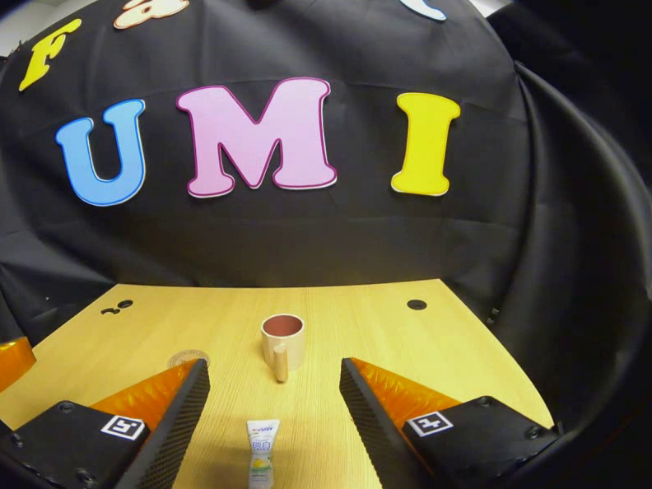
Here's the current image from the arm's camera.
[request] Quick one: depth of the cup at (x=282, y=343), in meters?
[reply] 0.402 meters.
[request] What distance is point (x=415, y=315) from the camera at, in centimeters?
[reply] 59.5 centimeters.
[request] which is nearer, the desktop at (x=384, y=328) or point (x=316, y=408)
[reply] Point (x=316, y=408).
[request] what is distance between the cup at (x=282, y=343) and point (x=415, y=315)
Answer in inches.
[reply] 13.6 inches.
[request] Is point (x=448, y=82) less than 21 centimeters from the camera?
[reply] No.
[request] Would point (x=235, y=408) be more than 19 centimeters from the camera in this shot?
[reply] Yes.
